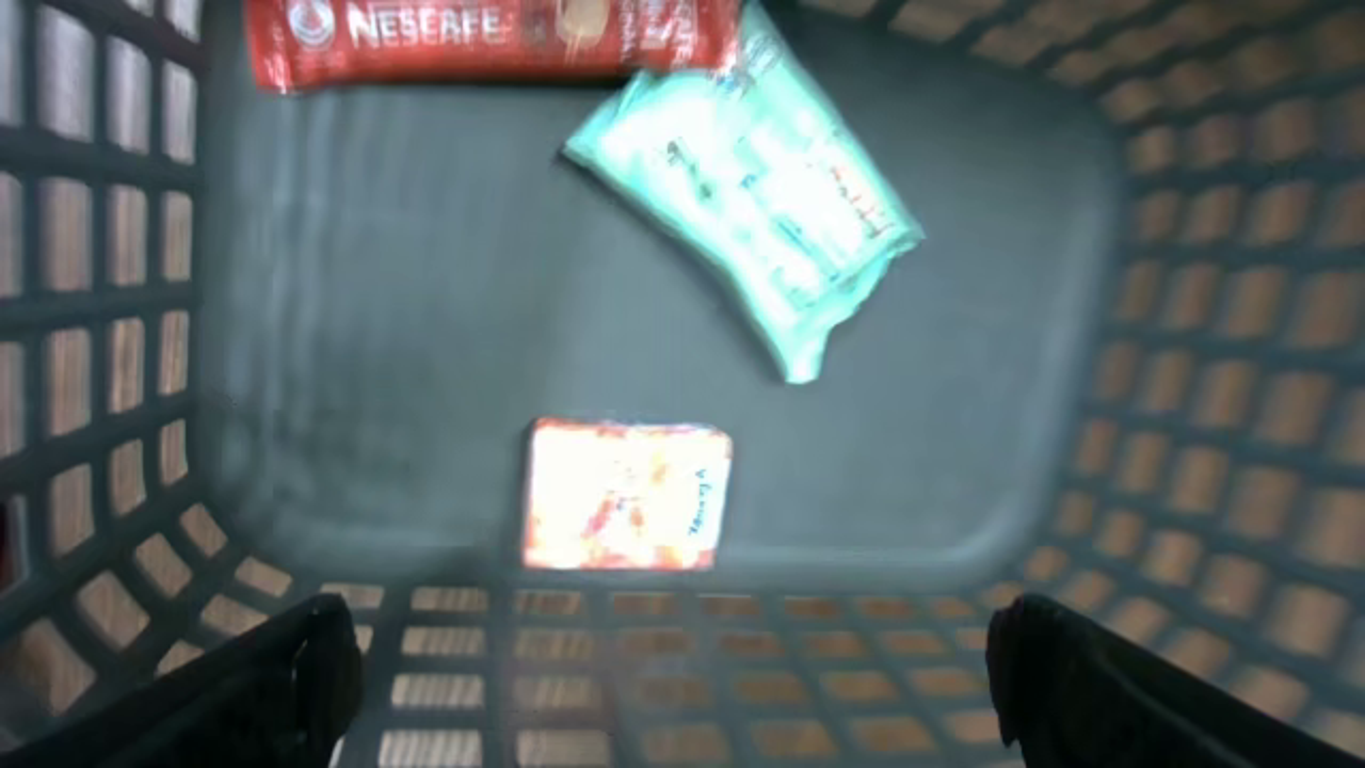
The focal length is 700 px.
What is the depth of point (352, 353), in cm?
24.6
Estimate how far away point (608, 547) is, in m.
0.26
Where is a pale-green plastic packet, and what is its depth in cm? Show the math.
Pixel: (728, 150)
Opposite edges: (658, 75), (868, 293)
Apparent size = sqrt((868 - 658)^2 + (293 - 75)^2) = 303 px
True size ≈ 10.9 cm
Distance from the camera = focal length * true size / apparent size = 700 * 10.9 / 303 = 25.2 cm
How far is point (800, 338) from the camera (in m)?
0.26
